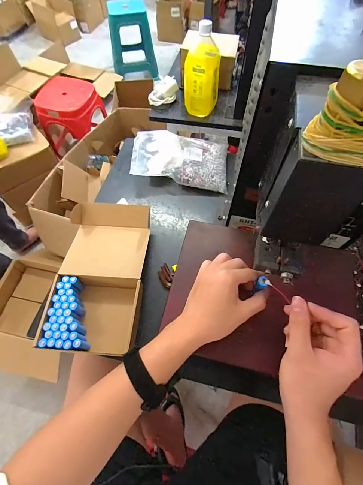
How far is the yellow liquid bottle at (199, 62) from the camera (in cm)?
64.9
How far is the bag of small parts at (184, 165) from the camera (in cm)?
64.5
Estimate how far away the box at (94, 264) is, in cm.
50.4
